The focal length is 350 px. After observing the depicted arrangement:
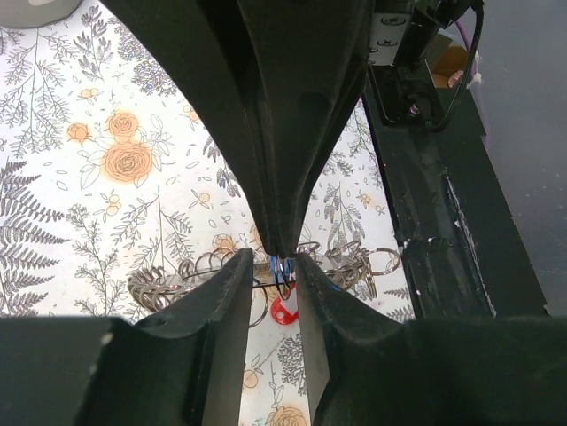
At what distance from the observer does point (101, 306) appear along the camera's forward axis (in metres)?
0.261

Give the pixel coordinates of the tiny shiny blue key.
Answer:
[275, 265]

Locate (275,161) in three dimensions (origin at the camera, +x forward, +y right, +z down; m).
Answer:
(0.101, 0.000, -0.016)

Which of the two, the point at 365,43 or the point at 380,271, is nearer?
the point at 365,43

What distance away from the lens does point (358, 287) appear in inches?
11.45

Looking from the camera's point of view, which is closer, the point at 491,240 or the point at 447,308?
the point at 447,308

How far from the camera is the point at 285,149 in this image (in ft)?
0.317

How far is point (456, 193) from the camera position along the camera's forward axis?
13.32 inches

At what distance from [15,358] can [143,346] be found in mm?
12

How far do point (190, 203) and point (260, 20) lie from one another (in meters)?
0.252

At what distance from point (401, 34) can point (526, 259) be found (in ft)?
1.003

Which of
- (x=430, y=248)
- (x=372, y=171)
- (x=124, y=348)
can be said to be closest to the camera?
(x=124, y=348)

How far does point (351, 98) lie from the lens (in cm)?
13.0

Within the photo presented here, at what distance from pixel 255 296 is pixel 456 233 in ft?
0.641

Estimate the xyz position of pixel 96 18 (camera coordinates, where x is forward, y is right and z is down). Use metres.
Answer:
(0.371, -0.195, -0.214)

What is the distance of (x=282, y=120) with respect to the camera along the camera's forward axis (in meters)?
0.088

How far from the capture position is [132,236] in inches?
11.20

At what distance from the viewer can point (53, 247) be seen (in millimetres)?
274
